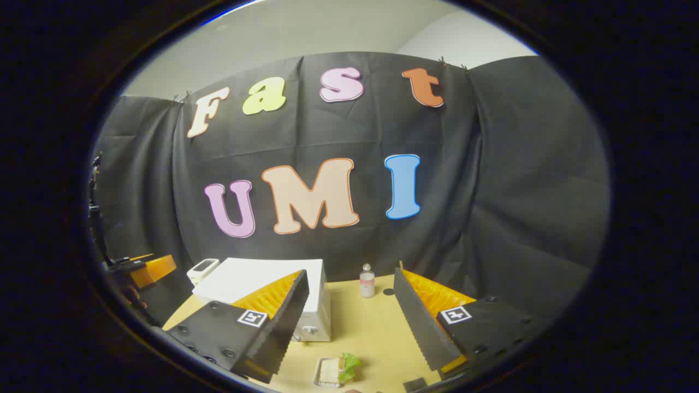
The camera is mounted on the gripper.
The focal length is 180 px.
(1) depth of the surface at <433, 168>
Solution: About 70.0 cm.
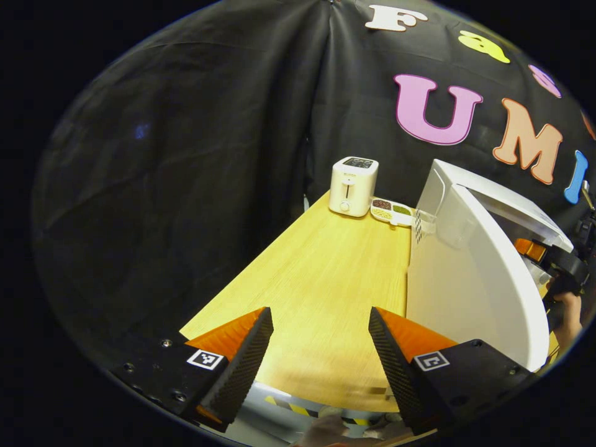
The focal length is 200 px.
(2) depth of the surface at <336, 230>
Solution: About 52.2 cm.
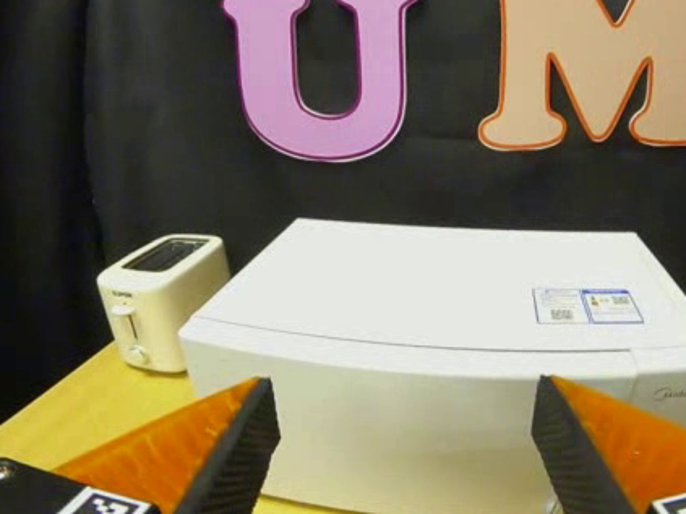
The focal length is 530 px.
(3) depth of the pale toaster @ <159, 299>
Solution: About 65.7 cm.
